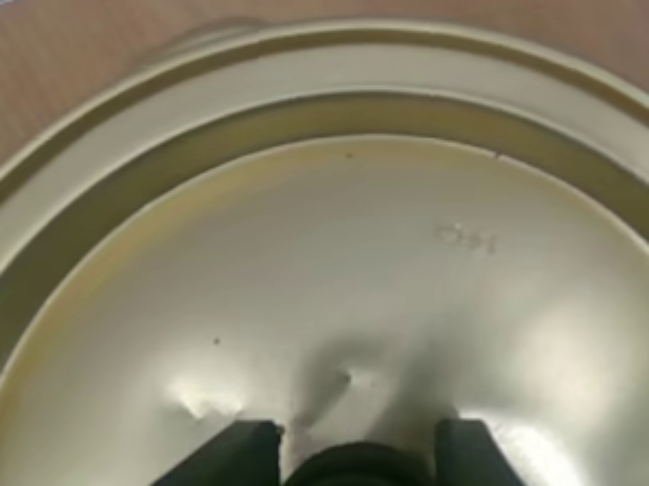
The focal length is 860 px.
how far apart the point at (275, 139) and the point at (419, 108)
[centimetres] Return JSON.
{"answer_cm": 2.6}
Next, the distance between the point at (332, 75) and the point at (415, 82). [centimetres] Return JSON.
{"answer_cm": 1.5}
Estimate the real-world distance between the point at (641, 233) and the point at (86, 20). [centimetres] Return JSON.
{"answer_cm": 20.9}
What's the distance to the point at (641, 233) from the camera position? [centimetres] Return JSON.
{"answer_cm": 14.4}
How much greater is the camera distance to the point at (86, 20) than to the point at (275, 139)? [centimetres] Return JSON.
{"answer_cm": 13.6}
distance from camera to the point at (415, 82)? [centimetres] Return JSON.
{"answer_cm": 15.0}
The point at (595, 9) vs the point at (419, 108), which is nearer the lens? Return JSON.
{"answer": "point at (419, 108)"}
